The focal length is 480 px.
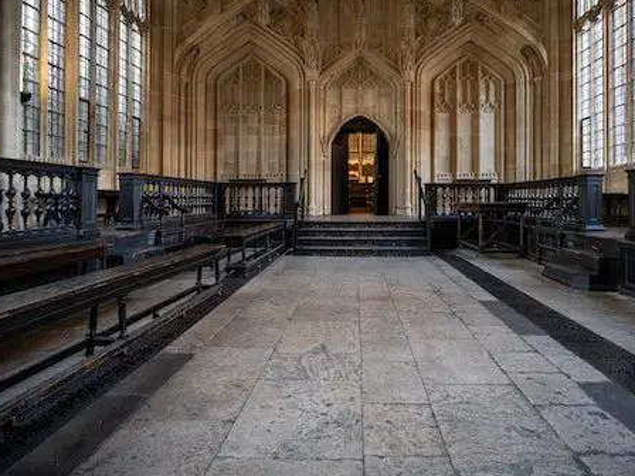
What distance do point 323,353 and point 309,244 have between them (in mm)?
7886

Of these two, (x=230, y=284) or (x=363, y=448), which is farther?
(x=230, y=284)

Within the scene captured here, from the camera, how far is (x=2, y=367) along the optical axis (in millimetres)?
3645

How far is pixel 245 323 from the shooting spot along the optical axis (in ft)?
15.3

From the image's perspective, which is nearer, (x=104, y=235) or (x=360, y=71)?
(x=104, y=235)

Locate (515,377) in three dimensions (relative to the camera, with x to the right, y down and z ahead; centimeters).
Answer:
(128, 90, 307)

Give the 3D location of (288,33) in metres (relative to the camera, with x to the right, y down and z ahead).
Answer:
(-0.97, -7.06, 16.50)

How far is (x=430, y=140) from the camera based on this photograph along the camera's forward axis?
16.4 m

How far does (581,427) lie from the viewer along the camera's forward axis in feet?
7.73

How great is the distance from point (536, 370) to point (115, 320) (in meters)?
3.90

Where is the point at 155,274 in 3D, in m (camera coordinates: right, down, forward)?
(-1.30, 0.29, 4.10)

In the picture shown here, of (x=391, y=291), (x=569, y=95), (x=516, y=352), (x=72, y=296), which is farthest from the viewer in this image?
(x=569, y=95)

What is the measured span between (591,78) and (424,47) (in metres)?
5.59

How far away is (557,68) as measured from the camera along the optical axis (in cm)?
1364

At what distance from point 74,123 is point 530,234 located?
10309 mm

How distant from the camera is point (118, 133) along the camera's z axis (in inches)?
520

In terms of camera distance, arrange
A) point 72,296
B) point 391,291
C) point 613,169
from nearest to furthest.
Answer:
point 72,296
point 391,291
point 613,169

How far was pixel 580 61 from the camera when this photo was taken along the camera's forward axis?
42.7 feet

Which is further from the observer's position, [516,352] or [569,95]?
[569,95]

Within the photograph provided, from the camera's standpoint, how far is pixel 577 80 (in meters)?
13.1

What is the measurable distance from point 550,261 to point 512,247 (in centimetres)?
293

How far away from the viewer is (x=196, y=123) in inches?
663

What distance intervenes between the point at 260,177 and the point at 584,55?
1094 cm
